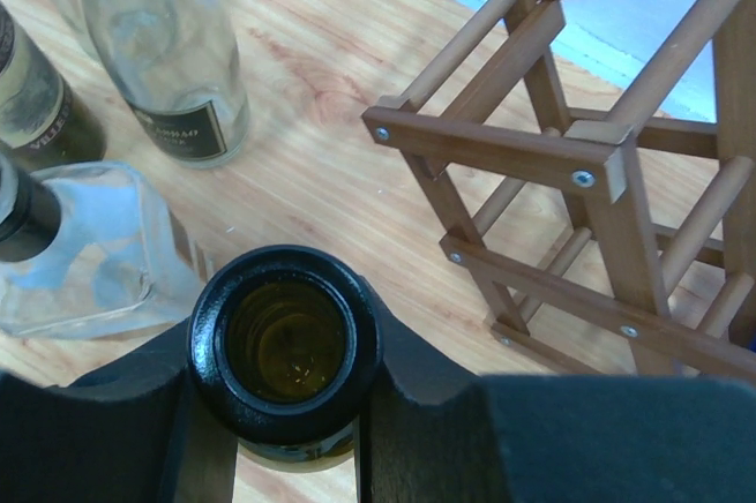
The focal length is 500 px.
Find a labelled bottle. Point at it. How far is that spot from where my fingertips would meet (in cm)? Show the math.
Where the fingertips would meet: pixel (299, 288), depth ≈ 14.9 cm
Labelled bottle: pixel (159, 29), depth ≈ 25.3 cm
Forward = object depth − fingertip depth = 25.3 − 14.9 = 10.4 cm
Right of the fingertips ≈ -7.6 cm
Down from the fingertips ≈ -11.9 cm
Distance = √(forward² + right² + down²) = √(10.4² + (-7.6)² + (-11.9)²) = 17.5 cm
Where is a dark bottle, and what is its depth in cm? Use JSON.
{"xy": [285, 350], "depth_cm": 11.0}
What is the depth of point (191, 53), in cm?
27.2
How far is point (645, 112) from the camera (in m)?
0.173
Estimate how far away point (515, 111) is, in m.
0.437
